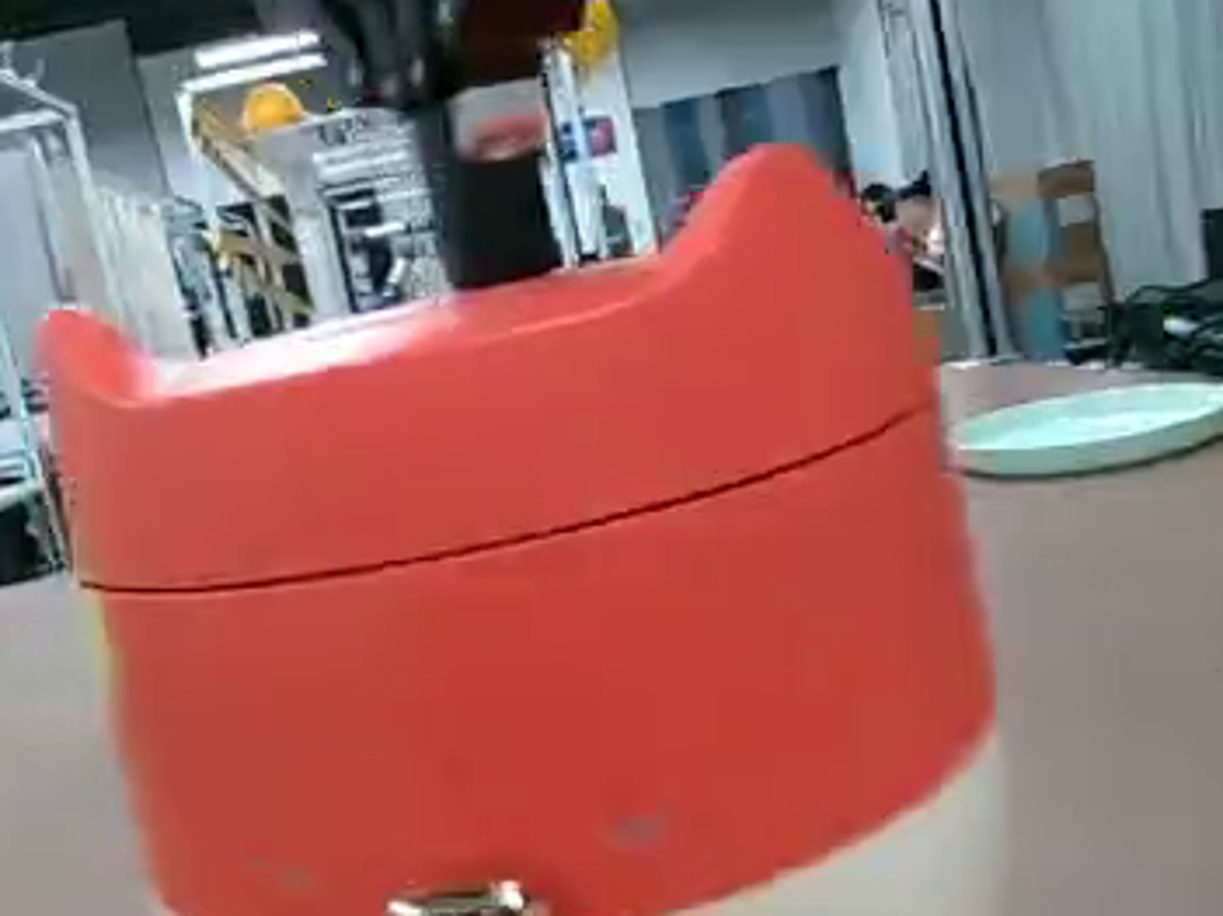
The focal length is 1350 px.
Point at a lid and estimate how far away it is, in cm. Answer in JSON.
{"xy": [587, 395], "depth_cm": 19.2}
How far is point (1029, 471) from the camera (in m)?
0.837
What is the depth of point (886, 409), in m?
0.219
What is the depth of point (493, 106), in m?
0.314
